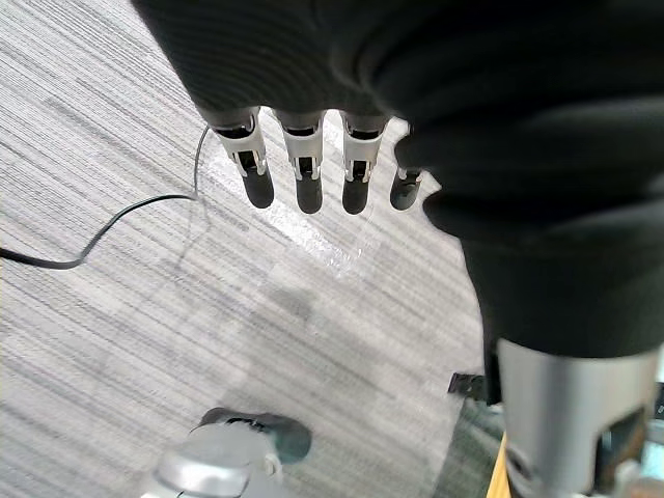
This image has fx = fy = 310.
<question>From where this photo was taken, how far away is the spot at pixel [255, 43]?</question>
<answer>64 mm</answer>
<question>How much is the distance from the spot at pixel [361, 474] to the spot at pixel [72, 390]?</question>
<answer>500 mm</answer>
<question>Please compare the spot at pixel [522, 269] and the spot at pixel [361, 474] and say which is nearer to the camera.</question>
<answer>the spot at pixel [522, 269]</answer>
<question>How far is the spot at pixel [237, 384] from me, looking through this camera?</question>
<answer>553 mm</answer>
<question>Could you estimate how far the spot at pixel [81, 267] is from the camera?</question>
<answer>526 mm</answer>
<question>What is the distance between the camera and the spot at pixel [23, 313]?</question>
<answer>484 mm</answer>
